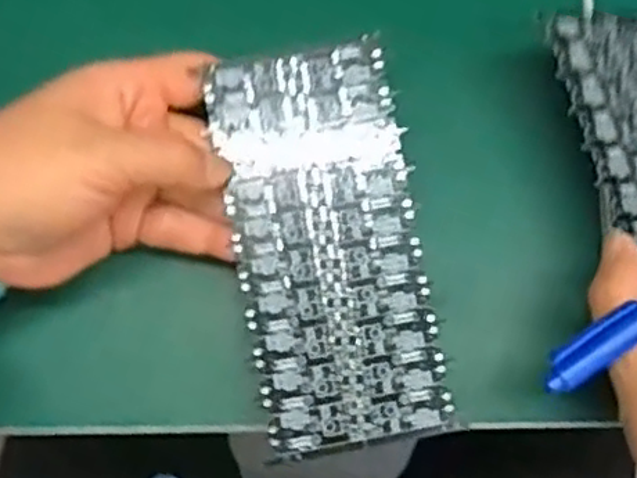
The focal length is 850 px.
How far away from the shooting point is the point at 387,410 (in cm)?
33.8

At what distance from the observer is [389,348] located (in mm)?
341

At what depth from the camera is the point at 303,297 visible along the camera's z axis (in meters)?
0.343

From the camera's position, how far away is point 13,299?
36.0 cm

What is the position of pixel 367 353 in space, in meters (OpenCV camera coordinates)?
(0.020, 0.046, 0.340)

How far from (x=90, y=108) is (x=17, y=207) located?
0.048 metres

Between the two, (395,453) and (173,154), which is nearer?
(173,154)

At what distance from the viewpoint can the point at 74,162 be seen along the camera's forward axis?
0.304 meters

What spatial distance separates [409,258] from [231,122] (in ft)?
0.300

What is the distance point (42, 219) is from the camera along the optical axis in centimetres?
30.9

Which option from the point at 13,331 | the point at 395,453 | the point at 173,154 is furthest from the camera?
the point at 395,453

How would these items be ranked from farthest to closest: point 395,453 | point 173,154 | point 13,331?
1. point 395,453
2. point 13,331
3. point 173,154

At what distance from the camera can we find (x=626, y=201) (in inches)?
13.27

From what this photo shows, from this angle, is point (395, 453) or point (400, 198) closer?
point (400, 198)

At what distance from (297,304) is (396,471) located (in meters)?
0.341

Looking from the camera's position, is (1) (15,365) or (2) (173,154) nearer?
(2) (173,154)

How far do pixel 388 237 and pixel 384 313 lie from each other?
3.1 centimetres

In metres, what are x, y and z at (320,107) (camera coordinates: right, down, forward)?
(0.001, -0.054, 0.349)

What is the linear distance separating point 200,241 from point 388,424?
10.6 cm

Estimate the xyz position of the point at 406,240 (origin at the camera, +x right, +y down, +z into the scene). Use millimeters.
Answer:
(35, 1, 343)

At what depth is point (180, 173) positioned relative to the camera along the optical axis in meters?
0.326

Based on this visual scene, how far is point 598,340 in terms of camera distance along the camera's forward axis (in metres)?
0.287

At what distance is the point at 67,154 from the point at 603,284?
19.9cm
